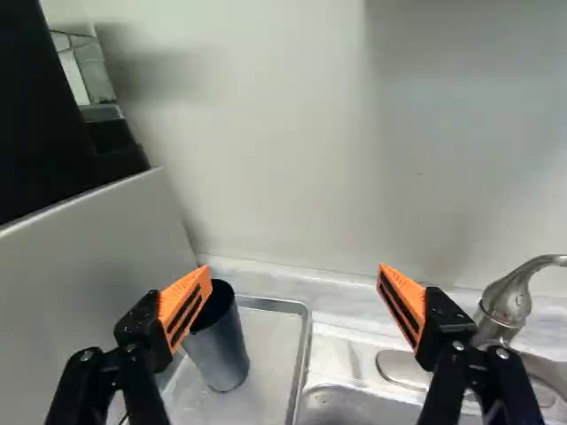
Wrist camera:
Prompt: the tray seen at <304, 349> or the point at <261, 254> nearer to camera
Response: The tray seen at <304, 349>

Prompt: In terms of distance from the camera, does the point at <430, 162> exceed the point at <430, 33>? Yes or no?
Response: Yes

Prompt: Depth reading at the point at <336, 298>?
Response: About 42.6 centimetres

